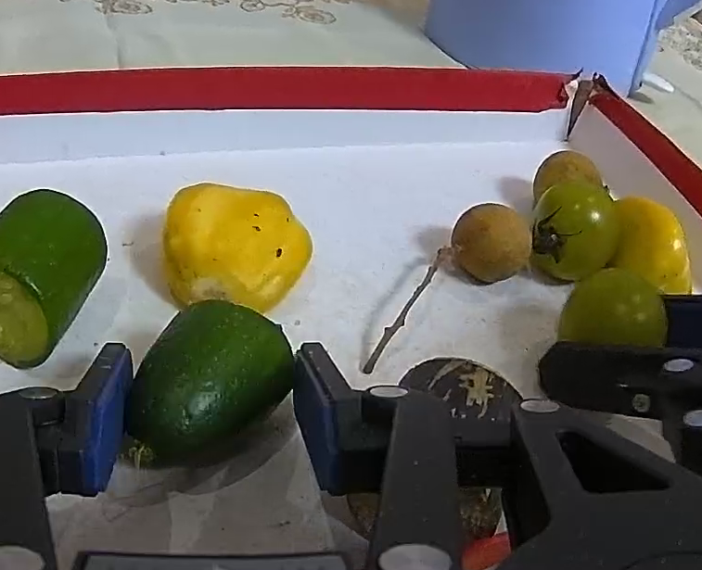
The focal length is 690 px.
Along the viewing direction, how far away is the point at (x=611, y=309)?
Options: 5.2cm | 19.5cm | 10.1cm
-> 19.5cm
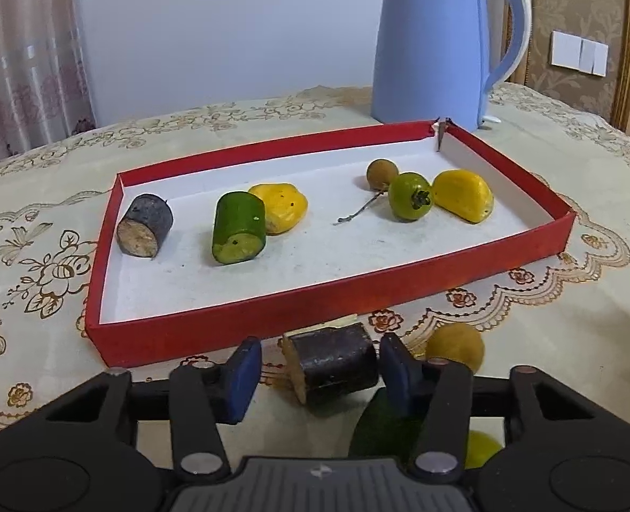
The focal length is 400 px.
Along the viewing direction, how far away is the point at (x=186, y=95)?
Options: 109.6cm | 216.4cm
-> 109.6cm
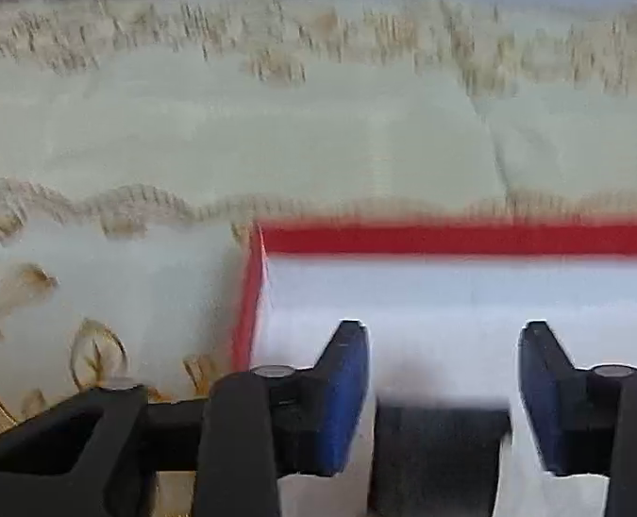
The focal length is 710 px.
Along the viewing direction, how far away is the point at (x=144, y=41)?
Options: 20.7cm | 40.2cm
-> 40.2cm
